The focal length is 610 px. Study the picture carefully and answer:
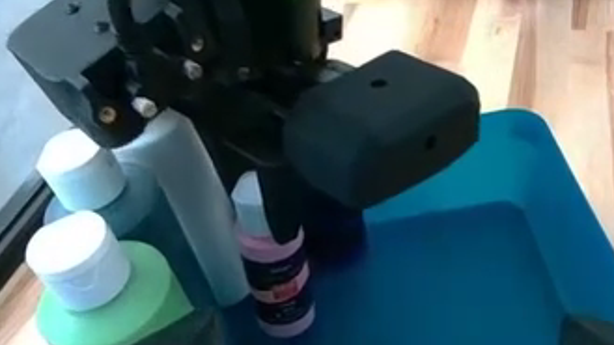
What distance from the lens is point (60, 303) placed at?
207 millimetres

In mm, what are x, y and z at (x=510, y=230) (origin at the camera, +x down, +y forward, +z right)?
(37, 374, 129)

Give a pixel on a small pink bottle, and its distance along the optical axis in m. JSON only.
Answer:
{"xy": [279, 280], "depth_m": 0.304}

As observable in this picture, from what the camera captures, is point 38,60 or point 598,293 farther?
point 598,293

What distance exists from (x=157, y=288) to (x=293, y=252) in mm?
97

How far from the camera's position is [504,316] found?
0.330 m

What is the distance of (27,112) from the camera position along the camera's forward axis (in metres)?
2.309

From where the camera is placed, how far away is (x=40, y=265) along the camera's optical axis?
191mm

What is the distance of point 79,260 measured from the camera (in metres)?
0.190

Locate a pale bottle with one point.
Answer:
[180,187]

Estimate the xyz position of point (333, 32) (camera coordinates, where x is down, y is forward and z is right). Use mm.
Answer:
(-53, 239, 11)

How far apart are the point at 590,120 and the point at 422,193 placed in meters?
0.150

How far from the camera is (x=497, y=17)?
0.566 metres

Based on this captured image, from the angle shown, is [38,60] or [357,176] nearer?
[357,176]

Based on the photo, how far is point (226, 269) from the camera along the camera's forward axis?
1.157ft

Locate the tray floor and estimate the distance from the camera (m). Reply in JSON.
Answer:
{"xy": [463, 289], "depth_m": 0.349}

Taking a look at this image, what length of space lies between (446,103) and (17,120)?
235.8cm

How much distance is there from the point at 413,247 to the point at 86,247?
232 millimetres

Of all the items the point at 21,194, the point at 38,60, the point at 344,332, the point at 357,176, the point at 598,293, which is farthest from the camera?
the point at 21,194

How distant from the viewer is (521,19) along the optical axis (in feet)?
1.822
